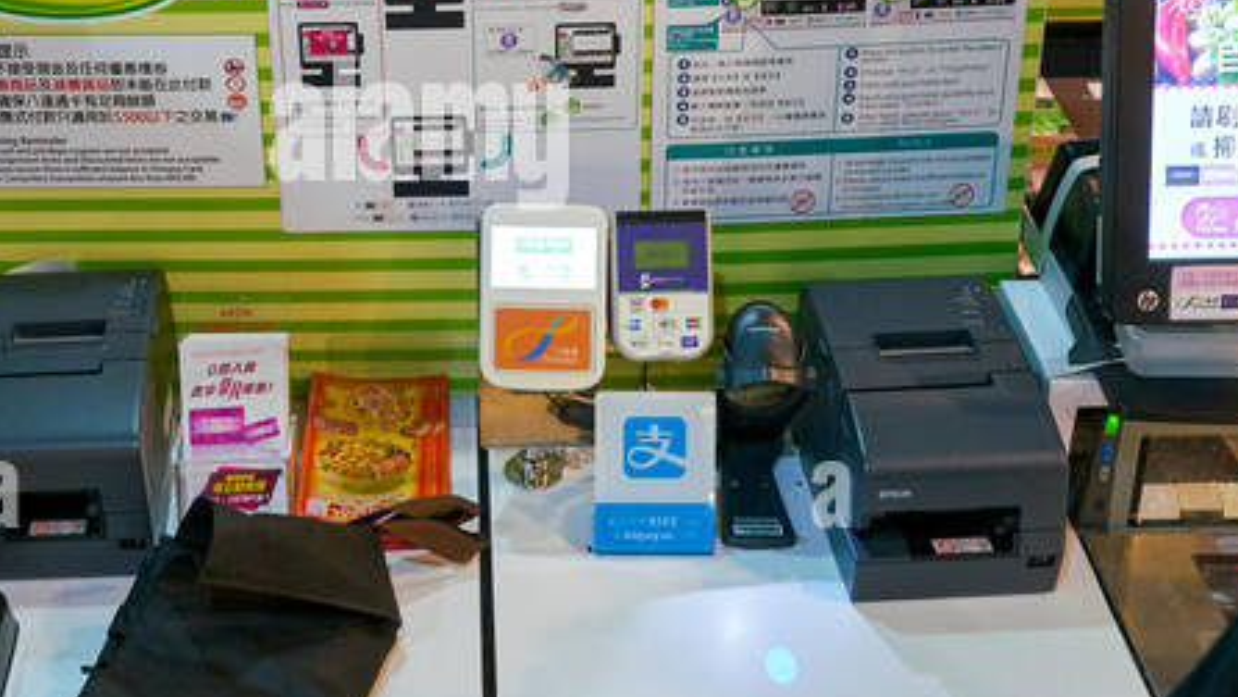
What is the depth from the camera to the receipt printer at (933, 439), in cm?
201.6
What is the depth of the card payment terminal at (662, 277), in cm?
218.9
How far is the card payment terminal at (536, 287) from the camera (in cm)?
218.0
